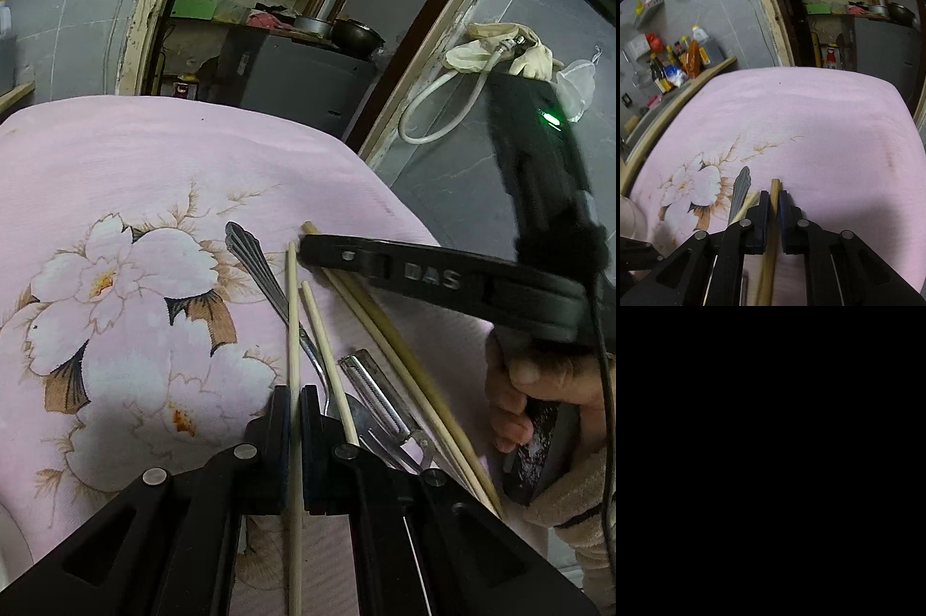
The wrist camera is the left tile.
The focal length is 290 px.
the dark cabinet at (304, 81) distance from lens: 82.0 cm
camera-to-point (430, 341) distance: 17.6 cm
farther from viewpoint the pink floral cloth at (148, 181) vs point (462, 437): the pink floral cloth at (148, 181)
